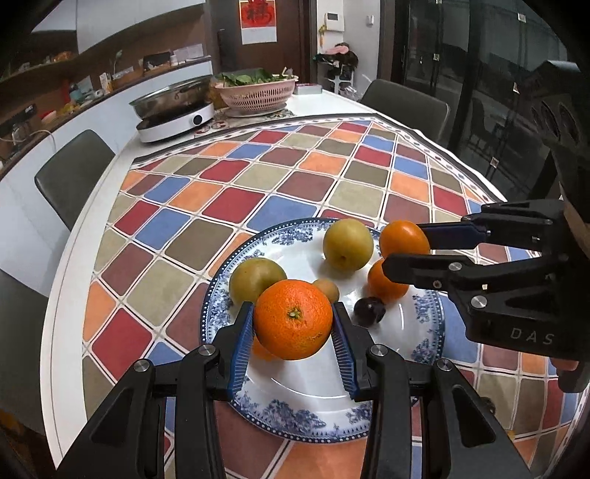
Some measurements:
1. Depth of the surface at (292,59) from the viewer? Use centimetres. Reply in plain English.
The surface at (292,59) has a depth from the camera of 164.4 cm.
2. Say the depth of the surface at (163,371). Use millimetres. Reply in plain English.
In camera coordinates, the surface at (163,371) has a depth of 63 mm.
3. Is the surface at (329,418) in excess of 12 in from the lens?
no
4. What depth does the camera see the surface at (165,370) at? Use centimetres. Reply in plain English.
Along the camera's viewing axis, the surface at (165,370) is 6.4 cm out.
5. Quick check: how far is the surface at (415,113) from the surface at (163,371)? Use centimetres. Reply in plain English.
The direct distance between the surface at (415,113) and the surface at (163,371) works out to 81.0 cm.
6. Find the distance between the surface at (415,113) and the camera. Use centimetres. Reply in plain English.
The z-distance from the camera to the surface at (415,113) is 54.9 cm.
